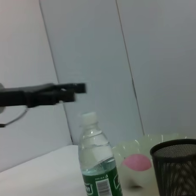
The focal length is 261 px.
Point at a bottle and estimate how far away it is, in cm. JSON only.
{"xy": [97, 166], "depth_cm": 41.5}
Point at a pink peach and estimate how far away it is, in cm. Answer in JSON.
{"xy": [137, 162], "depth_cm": 51.4}
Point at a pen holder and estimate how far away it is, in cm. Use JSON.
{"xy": [181, 173], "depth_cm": 35.8}
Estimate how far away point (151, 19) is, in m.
0.60
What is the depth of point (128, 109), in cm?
73.2
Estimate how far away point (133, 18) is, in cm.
64.2
